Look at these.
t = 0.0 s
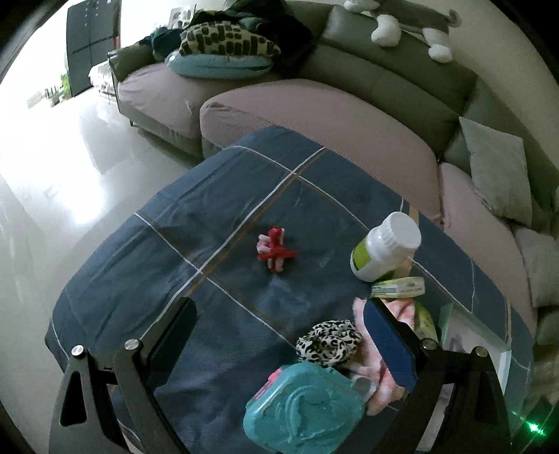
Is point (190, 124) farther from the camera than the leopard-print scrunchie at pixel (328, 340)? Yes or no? yes
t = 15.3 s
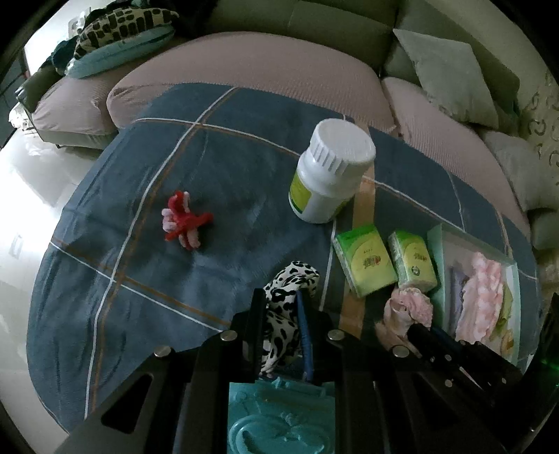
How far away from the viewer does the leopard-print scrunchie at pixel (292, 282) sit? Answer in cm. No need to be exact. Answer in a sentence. The leopard-print scrunchie at pixel (292, 282) appears at a camera distance of 13 centimetres.
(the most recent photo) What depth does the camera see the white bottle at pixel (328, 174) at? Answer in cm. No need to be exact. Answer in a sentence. The white bottle at pixel (328, 174) has a depth from the camera of 15 centimetres.
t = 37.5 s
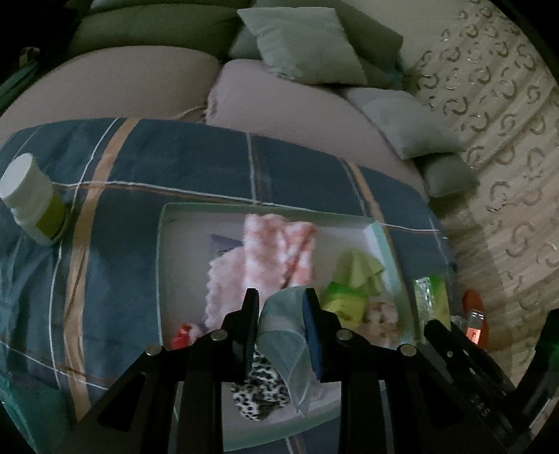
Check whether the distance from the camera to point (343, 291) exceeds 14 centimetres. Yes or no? yes
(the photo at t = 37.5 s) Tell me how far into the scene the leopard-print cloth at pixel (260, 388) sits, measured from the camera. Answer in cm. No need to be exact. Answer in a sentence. Judging by eye, the leopard-print cloth at pixel (260, 388) is 14 centimetres from the camera.
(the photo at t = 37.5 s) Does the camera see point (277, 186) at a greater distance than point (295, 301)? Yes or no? yes
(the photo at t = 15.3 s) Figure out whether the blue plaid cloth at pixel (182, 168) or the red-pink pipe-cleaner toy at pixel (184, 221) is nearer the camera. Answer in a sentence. Of the red-pink pipe-cleaner toy at pixel (184, 221) and the blue plaid cloth at pixel (182, 168), the one in front from the camera's view is the red-pink pipe-cleaner toy.
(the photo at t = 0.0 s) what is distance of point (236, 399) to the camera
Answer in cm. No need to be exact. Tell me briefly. The distance between the lens and point (236, 399) is 17 centimetres.
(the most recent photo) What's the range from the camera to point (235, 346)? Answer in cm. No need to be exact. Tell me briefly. The depth of point (235, 346) is 7 centimetres.
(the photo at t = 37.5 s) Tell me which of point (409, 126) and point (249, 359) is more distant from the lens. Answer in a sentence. Out of point (409, 126) and point (249, 359), the one further from the camera is point (409, 126).
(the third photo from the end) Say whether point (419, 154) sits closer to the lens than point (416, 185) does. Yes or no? no
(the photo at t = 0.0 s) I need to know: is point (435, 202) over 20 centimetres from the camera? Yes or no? yes
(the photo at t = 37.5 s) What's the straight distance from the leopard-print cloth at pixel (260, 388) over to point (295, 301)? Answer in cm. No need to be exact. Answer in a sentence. The direct distance between the leopard-print cloth at pixel (260, 388) and point (295, 301) works out to 8 centimetres.
